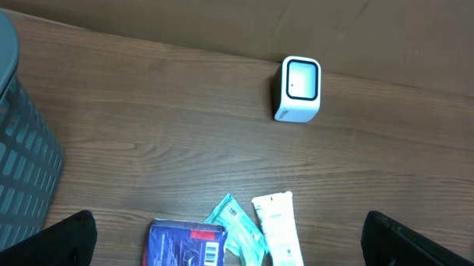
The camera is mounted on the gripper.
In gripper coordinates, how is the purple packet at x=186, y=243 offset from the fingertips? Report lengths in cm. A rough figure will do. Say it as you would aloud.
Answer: Left six centimetres / down twenty-four centimetres / forward twenty centimetres.
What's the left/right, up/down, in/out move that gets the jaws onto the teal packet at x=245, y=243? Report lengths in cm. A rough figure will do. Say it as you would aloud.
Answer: Right three centimetres / down twenty-nine centimetres / forward twenty-four centimetres.
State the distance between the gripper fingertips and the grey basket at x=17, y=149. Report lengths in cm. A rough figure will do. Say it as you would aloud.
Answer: Twenty-nine centimetres.
